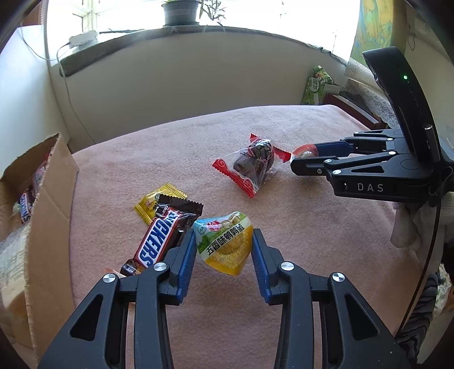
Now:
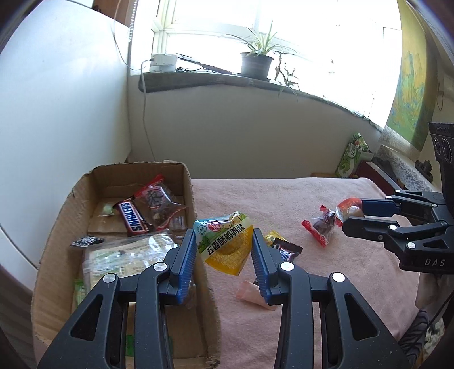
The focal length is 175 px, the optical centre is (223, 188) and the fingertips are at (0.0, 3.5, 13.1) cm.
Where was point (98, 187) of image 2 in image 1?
[13, 189]
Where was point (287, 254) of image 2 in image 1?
[180, 218]
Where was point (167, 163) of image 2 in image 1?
[48, 139]
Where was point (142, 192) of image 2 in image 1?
[32, 179]
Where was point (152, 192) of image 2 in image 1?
[36, 176]
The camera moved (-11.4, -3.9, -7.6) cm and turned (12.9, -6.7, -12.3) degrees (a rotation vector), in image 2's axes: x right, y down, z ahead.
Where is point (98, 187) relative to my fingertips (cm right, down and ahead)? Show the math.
Same point in image 1: (13, 189)
Lens distortion: too large to triangulate
Depth: about 23.6 cm
Right of the camera: about -20.9 cm
Down from the camera: about -0.1 cm
Offset = (right, down, depth) - fingertips = (-20.9, -0.1, 23.6) - (0.0, 3.5, 13.1) = (-20.9, -3.6, 10.5) cm
Between the fingers? no
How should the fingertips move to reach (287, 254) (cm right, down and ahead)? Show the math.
Same point in image 1: (180, 218)
Lens distortion: too large to triangulate
Depth: about 20.0 cm
Right of the camera: about 8.2 cm
Down from the camera: about 8.3 cm
Offset = (right, down, depth) - fingertips = (8.2, 8.3, 20.0) - (0.0, 3.5, 13.1) = (8.2, 4.8, 6.9) cm
Between the fingers? no
